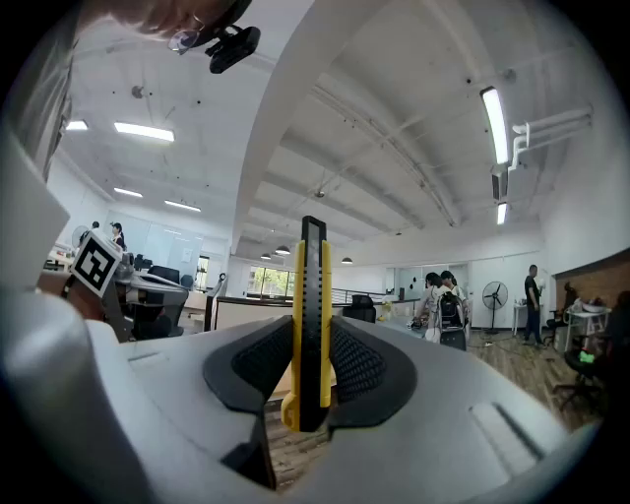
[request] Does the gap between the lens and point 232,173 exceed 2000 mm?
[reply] yes
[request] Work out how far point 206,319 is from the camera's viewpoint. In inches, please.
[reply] 45.3 in
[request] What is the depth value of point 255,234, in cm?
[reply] 691.4 cm
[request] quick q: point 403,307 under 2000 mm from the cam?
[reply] no
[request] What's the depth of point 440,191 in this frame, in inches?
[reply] 105.8 in
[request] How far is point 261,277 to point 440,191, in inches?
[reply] 299.2 in
